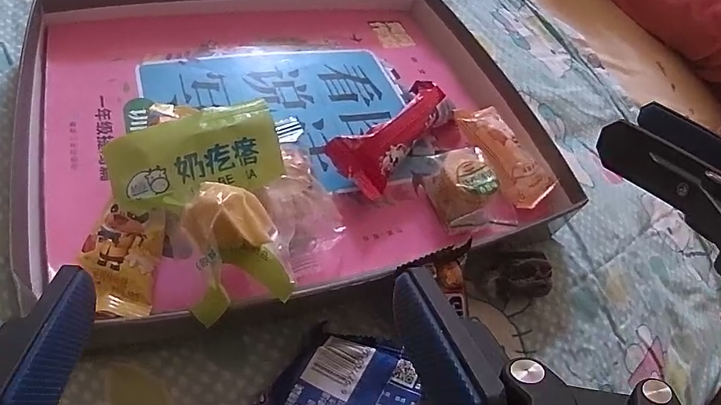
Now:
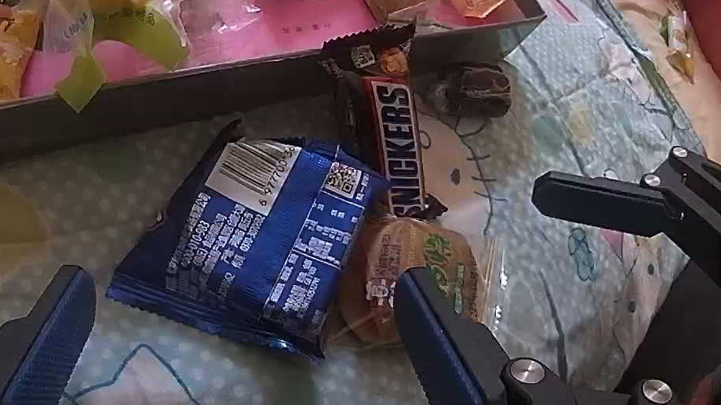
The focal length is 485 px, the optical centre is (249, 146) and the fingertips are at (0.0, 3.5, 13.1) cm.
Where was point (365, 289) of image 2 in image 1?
out of view
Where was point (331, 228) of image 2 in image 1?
out of view
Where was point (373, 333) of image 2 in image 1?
out of view
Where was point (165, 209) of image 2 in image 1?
[267, 393]
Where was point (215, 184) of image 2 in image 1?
[308, 378]
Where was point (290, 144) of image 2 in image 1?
[367, 345]
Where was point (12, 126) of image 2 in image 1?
[150, 329]
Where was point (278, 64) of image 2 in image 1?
[360, 285]
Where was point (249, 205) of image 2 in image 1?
[333, 393]
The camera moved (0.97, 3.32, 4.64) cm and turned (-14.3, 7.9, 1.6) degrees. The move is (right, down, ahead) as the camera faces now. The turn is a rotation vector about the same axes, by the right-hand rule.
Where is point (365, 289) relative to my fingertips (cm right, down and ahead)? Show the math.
In image 1: out of view, so can't triangulate
Depth by eye ≈ 14.6 cm
Right of the camera ≈ 3.7 cm
Down from the camera ≈ 4.5 cm
Offset = (right, down, depth) − fingertips = (3.7, 4.5, 14.6) − (0.0, 3.5, 13.1) = (3.7, 1.0, 1.5) cm
Would closing now pinch that exact spot? maybe
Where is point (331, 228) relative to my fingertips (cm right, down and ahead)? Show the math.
In image 1: out of view, so can't triangulate
Depth by eye ≈ 14.5 cm
Right of the camera = (x − centre x) × depth / focal length = (331 − 249) × 14.5 / 485 = 2.5 cm
Down from the camera = (y − centre y) × depth / focal length = (228 − 146) × 14.5 / 485 = 2.5 cm
Offset = (right, down, depth) − fingertips = (2.5, 2.5, 14.5) − (0.0, 3.5, 13.1) = (2.5, -1.0, 1.4) cm
Would closing now pinch that exact spot? no
